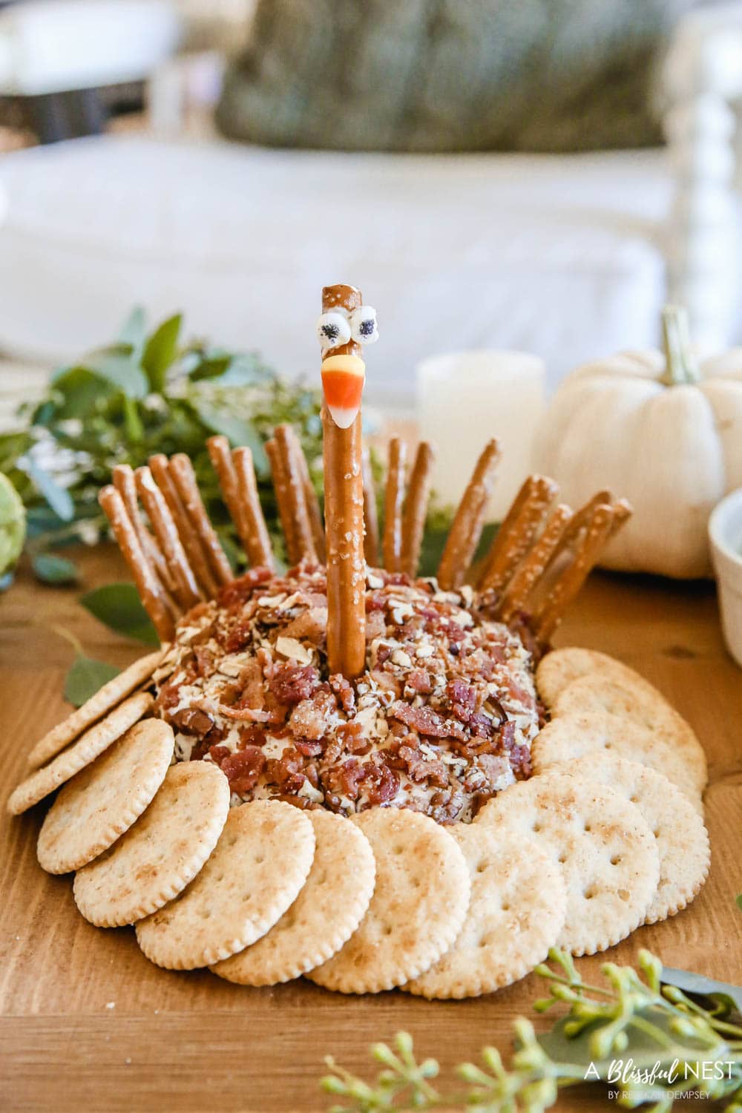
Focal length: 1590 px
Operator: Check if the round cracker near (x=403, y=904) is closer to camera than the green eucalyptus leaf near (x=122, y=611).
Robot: yes
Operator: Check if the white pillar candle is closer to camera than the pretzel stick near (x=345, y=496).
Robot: no
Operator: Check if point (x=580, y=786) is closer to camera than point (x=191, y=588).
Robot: yes
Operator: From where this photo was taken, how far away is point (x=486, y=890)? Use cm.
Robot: The depth of point (x=486, y=890) is 49.5 centimetres.
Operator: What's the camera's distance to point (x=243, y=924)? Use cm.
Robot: The distance between the lens and point (x=243, y=924) is 48.1 centimetres.
